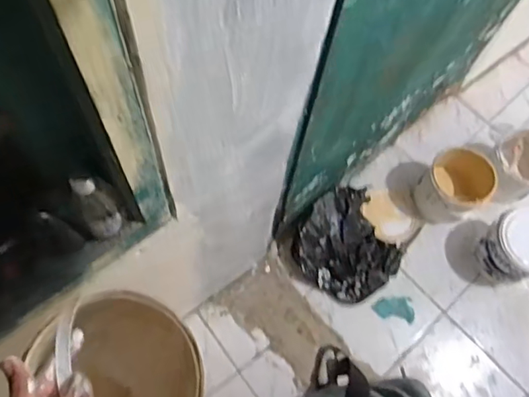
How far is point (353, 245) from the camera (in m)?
1.490
